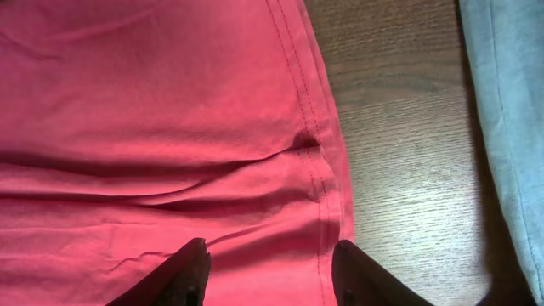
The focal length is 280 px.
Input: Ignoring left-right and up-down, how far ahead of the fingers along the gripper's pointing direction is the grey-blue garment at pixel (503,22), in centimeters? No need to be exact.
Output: The grey-blue garment at pixel (503,22) is 9 cm ahead.
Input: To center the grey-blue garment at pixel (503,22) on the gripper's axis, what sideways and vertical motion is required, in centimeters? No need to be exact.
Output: The sideways and vertical offset from the gripper's axis to the grey-blue garment at pixel (503,22) is 12 cm to the right and 7 cm up.
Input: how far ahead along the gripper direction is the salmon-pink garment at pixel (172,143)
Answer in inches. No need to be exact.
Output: Close to 4 in.
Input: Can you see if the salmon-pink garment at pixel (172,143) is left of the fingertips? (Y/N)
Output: Y
